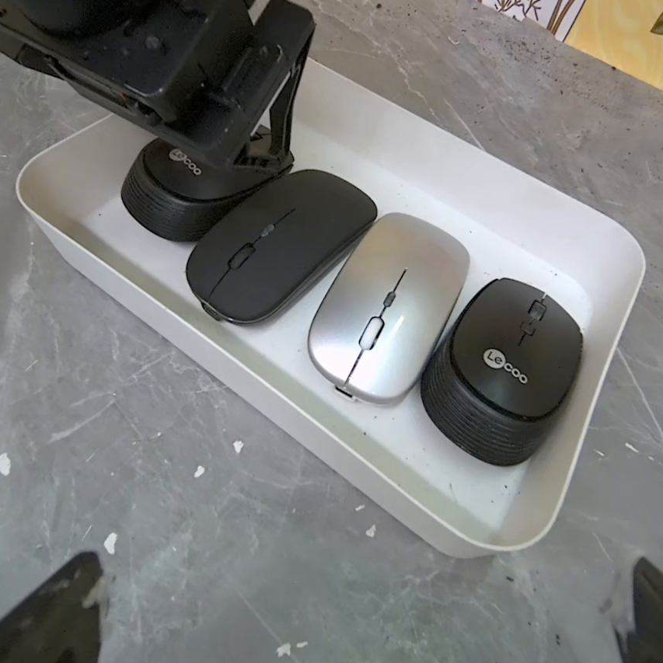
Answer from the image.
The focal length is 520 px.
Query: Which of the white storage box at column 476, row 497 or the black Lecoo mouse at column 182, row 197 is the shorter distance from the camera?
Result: The white storage box is the nearer one.
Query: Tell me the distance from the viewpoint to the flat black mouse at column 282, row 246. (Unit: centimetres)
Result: Estimated at 27.3cm.
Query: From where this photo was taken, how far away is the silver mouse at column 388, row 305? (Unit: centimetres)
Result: Approximately 25.3cm.
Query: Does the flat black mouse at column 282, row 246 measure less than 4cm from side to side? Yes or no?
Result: No
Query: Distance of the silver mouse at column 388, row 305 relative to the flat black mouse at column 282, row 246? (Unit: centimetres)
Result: It's about 6.3cm.
